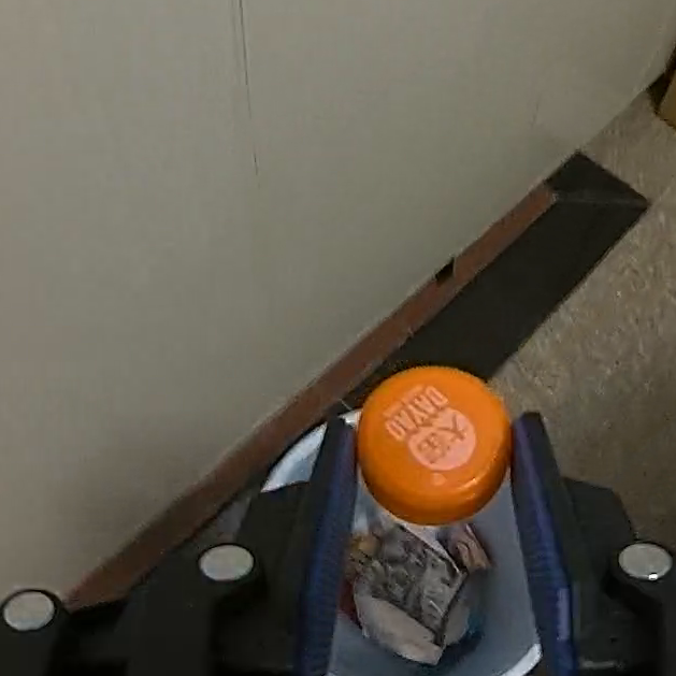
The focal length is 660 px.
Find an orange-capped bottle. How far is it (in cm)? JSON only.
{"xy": [432, 458], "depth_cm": 11.1}
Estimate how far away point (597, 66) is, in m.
0.809
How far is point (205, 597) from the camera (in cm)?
7.2
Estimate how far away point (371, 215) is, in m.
0.584
